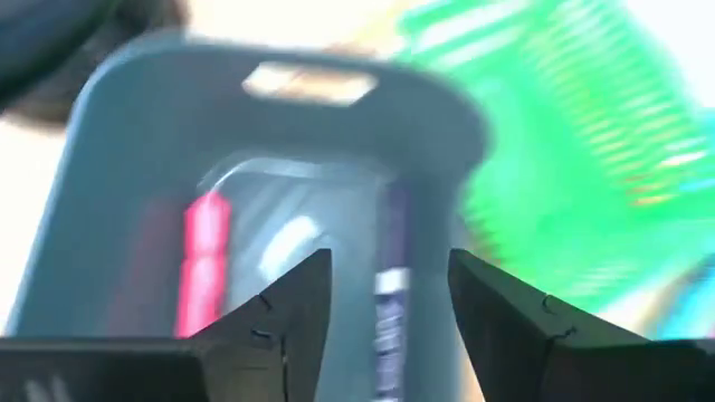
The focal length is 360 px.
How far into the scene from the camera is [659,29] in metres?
0.258

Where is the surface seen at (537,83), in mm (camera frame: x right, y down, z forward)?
(113, -77, 229)

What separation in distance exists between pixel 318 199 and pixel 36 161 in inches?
6.34

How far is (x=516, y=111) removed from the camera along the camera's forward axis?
0.228m

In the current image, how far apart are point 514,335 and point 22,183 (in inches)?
9.99

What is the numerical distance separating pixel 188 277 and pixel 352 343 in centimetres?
8.7

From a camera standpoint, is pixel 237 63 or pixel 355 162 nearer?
pixel 237 63

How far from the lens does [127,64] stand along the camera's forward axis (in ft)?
0.473

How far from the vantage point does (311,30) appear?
0.777ft

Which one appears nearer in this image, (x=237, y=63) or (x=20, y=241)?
(x=237, y=63)

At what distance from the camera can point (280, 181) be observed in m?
0.201

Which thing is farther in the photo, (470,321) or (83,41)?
(83,41)

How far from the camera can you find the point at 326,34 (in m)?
0.237

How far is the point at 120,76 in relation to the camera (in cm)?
14.4

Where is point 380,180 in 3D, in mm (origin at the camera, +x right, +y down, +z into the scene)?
(12, -14, 205)

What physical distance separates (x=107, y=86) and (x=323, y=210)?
0.110m

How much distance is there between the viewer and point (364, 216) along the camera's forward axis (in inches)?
7.84

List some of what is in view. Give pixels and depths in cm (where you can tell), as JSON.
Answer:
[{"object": "purple marker", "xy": [391, 313]}, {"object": "pink marker", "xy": [205, 257], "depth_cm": 17.8}]
